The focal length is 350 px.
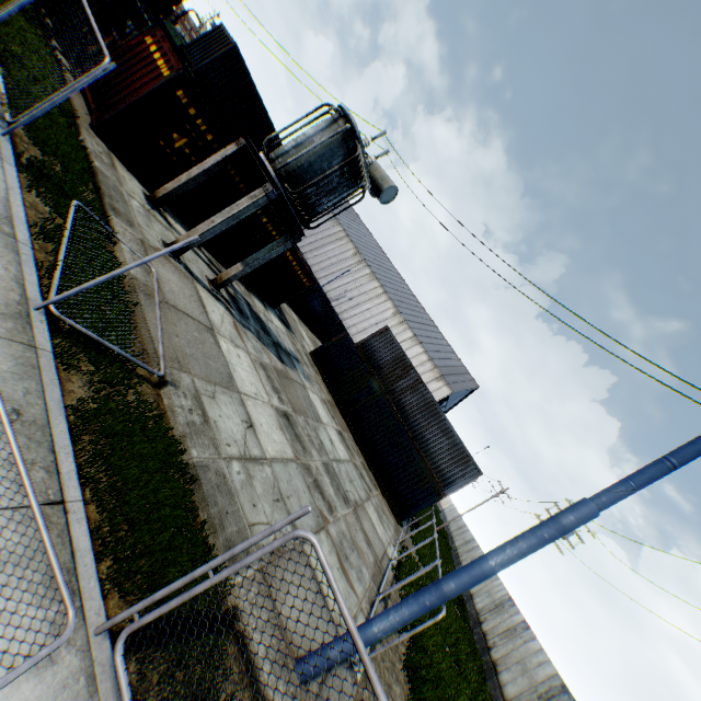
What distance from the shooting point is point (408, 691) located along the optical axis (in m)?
9.19

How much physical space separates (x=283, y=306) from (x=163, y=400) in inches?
786

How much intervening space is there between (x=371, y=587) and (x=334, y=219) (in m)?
59.5

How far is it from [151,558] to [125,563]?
0.27 meters

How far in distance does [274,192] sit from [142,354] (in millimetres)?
5995

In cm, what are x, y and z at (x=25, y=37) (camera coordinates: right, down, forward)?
(-813, -783, 877)

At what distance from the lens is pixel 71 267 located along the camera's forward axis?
559 centimetres

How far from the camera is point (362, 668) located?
721 cm

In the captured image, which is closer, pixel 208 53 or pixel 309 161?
pixel 309 161

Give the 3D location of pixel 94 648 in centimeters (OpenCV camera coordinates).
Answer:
(-223, 260, 305)

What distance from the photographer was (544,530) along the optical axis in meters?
5.17

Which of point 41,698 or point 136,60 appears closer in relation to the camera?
point 41,698

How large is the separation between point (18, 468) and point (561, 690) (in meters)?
22.4

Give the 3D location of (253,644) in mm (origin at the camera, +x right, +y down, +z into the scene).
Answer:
(-1334, 4048, 4824)

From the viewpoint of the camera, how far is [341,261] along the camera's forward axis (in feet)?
190

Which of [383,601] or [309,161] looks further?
[383,601]

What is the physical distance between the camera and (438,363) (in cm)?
5197

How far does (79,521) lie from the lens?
3.53 meters

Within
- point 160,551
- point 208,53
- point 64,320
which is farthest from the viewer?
point 208,53

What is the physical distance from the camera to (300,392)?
15.7m

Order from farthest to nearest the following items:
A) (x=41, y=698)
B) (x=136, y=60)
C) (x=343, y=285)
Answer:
(x=343, y=285), (x=136, y=60), (x=41, y=698)

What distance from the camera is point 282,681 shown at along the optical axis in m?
4.91

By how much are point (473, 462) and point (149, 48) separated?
2467cm
